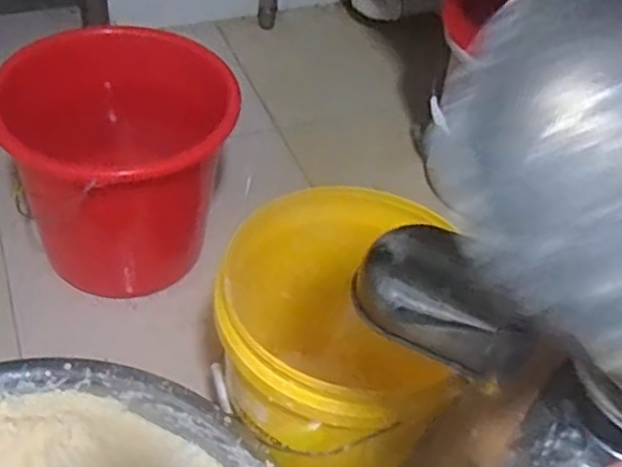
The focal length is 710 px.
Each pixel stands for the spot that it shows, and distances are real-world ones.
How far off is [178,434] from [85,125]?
0.516 meters

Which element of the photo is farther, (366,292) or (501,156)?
(366,292)

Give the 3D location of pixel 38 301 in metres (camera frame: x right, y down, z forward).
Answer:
(-0.442, 0.109, 1.083)

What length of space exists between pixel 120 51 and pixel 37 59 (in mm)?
129

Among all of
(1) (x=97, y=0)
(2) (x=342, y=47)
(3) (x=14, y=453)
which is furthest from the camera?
(2) (x=342, y=47)

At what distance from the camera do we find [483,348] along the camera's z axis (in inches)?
25.61

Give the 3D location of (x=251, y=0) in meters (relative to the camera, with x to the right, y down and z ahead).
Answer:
(-0.153, -0.554, 1.746)

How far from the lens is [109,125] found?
1.100m

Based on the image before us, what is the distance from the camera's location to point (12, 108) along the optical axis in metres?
1.015

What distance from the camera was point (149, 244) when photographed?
1.105 meters

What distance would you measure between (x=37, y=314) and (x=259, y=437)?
0.469 metres

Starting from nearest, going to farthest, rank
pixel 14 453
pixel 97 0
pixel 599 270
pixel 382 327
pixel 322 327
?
1. pixel 599 270
2. pixel 382 327
3. pixel 14 453
4. pixel 322 327
5. pixel 97 0

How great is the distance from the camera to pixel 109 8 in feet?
5.178

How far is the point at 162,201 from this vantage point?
1035 millimetres

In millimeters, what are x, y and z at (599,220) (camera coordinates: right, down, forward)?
(137, -5, 373)

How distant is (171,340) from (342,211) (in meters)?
0.428

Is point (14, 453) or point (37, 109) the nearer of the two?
point (14, 453)

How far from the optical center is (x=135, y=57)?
1100 mm

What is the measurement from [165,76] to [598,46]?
837mm

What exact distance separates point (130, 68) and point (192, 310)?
15.78 inches

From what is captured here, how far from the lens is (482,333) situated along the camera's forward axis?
0.650 metres

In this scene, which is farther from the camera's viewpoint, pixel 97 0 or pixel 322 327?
pixel 97 0

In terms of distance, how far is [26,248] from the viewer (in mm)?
1150
